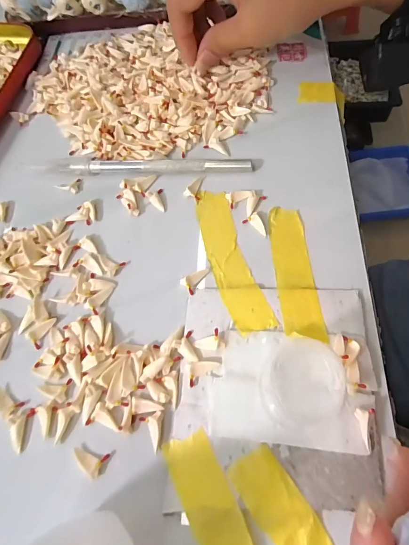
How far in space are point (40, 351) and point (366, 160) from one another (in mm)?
1074

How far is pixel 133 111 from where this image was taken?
241mm

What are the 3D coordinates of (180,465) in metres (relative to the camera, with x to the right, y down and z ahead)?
(-0.009, 0.080, 0.163)

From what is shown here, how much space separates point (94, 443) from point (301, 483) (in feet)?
0.305

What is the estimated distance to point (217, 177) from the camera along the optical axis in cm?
21.9

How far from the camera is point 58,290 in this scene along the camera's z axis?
0.209 meters

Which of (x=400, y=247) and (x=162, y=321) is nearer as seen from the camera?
(x=162, y=321)

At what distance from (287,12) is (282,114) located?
6.1cm

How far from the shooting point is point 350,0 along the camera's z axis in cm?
18.4

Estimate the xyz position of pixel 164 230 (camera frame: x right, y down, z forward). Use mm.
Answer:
(-23, -27, 214)

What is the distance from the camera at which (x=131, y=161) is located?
230 millimetres

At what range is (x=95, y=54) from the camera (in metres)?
0.269

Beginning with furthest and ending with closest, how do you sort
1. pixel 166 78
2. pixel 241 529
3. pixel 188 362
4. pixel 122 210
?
pixel 166 78 → pixel 122 210 → pixel 188 362 → pixel 241 529

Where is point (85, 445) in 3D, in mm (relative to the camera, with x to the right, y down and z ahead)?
(-52, 76, 178)

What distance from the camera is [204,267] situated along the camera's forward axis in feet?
0.652

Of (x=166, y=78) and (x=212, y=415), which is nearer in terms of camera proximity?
(x=212, y=415)

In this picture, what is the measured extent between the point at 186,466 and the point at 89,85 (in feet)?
0.811

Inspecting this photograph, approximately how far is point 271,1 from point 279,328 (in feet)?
0.609

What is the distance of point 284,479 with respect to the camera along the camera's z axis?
6.03 inches

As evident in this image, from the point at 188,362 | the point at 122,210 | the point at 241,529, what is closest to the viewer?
the point at 241,529

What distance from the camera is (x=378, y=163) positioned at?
0.995m

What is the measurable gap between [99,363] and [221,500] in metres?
0.082
